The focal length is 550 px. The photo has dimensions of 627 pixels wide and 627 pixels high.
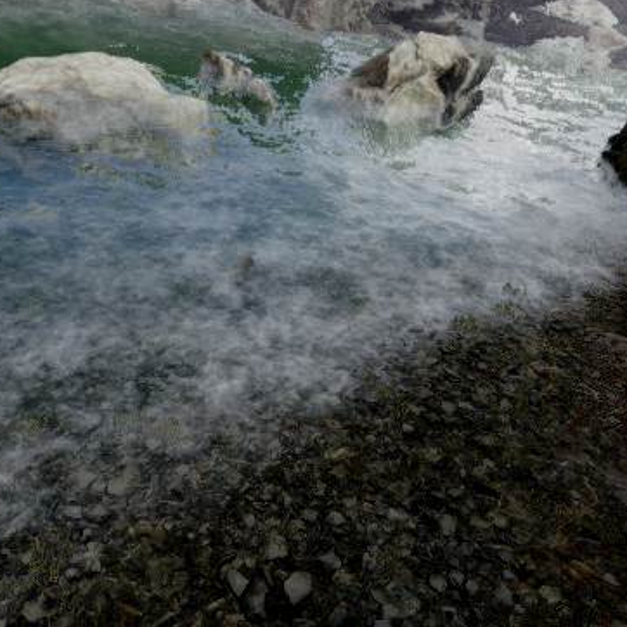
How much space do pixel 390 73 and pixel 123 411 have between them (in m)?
14.7

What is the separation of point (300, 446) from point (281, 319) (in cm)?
273

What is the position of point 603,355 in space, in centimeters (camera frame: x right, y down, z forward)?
(429, 57, 871)

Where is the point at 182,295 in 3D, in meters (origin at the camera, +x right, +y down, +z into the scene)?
(-2.19, -0.33, 9.13)

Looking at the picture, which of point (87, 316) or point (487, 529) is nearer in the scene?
point (487, 529)

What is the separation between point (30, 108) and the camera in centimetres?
1137

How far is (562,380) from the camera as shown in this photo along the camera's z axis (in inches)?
317

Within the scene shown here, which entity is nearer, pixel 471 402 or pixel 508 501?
pixel 508 501

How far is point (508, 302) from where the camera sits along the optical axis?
10059 mm

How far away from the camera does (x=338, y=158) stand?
55.3ft

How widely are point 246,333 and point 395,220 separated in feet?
20.8

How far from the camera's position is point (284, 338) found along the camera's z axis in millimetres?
8356

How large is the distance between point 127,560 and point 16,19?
21.5m

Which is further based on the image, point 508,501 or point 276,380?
point 276,380

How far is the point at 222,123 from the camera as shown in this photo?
16725 millimetres

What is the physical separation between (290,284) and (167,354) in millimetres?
2847

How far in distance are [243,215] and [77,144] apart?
4139 millimetres

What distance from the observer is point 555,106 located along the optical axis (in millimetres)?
26004

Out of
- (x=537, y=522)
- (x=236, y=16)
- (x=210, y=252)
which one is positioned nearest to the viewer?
(x=537, y=522)

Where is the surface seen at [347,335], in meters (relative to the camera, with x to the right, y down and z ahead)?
(0.48, 0.28, 8.51)

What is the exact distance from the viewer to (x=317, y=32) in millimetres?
30024

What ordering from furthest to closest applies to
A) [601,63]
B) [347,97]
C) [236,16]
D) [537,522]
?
[601,63], [236,16], [347,97], [537,522]

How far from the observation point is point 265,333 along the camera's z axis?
8.42 m
